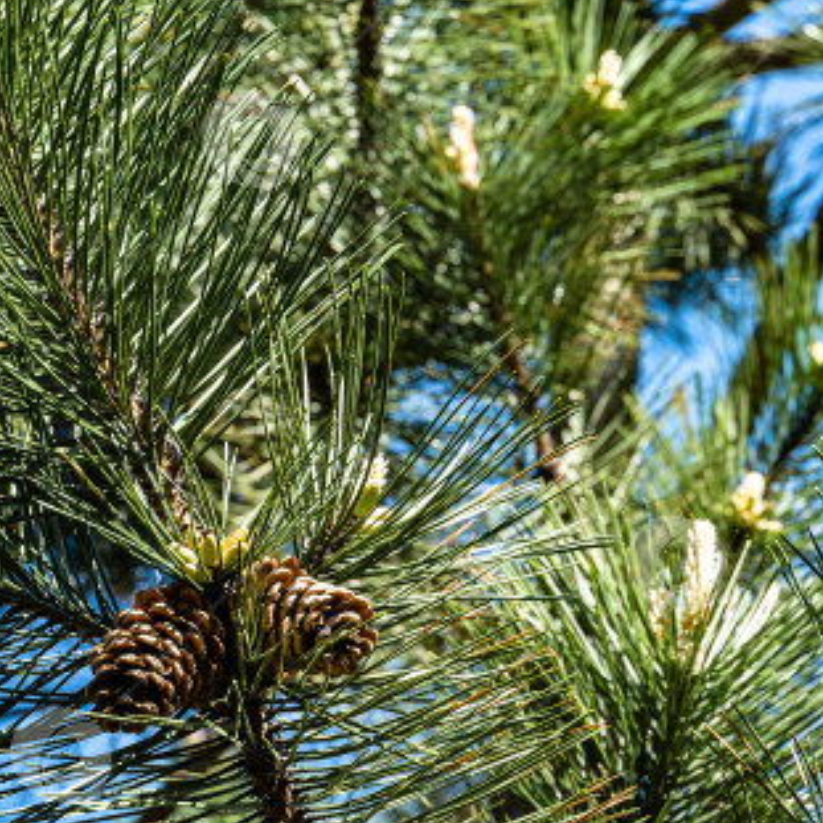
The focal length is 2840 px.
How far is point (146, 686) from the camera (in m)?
1.11
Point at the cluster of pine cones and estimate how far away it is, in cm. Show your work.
Location: (199, 641)
Endpoints: (93, 670), (369, 607)
Size in the image = sqrt((369 - 93)^2 + (670 - 607)^2) = 283 px
Physical size: about 11.4 cm
Distance from the camera = focal length * physical size / size in the image = 2840 * 11.4 / 283 = 114.4 cm
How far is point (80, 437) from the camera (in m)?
1.20
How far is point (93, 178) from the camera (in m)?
1.19
